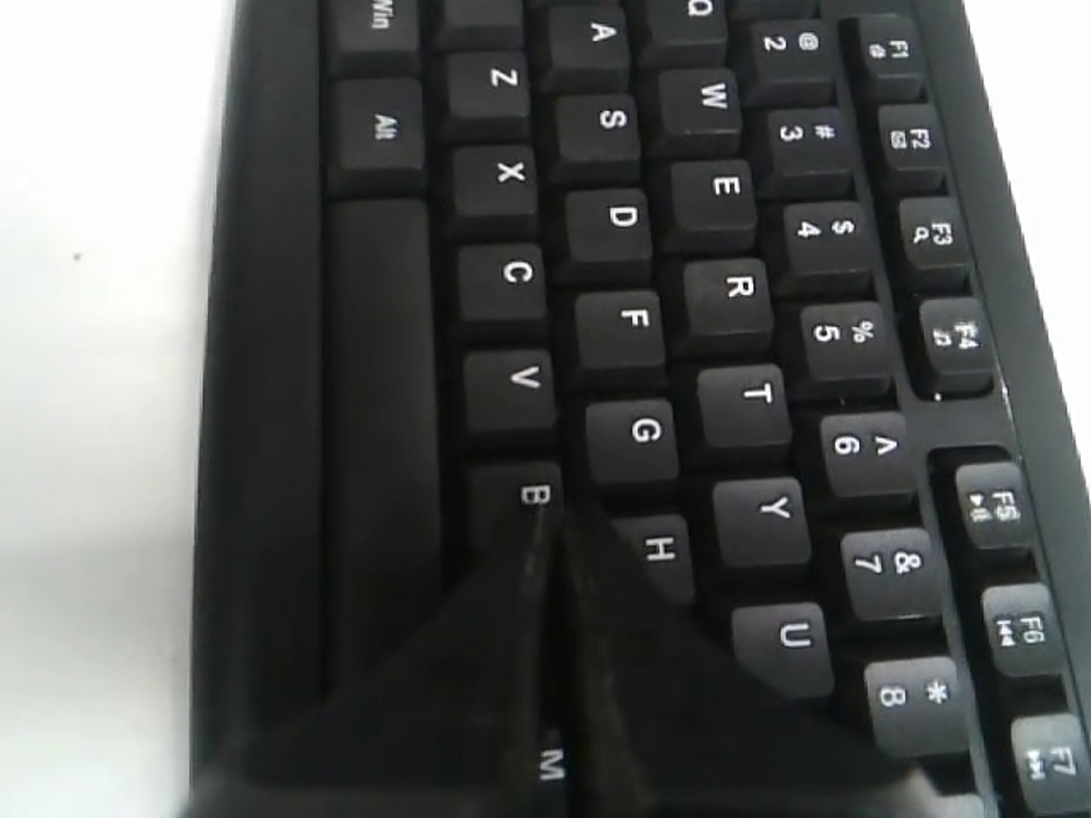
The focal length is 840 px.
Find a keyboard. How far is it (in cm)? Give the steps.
Pixel: (675, 264)
Endpoints: (205, 408), (1064, 408)
Span in the image = 1064 - 205 = 859 px
True span ≈ 14.6 cm
Distance from the camera = focal length × true span / span in the image = 840 × 14.6 / 859 = 14.3 cm
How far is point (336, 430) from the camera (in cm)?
13.5
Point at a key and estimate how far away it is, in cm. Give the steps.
Pixel: (377, 115)
Endpoints: (376, 80), (376, 195)
Span in the image = 195 - 80 = 115 px
True span ≈ 2.2 cm
Distance from the camera = focal length × true span / span in the image = 840 × 2.2 / 115 = 16.1 cm
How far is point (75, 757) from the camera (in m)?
0.13
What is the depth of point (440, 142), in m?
0.15
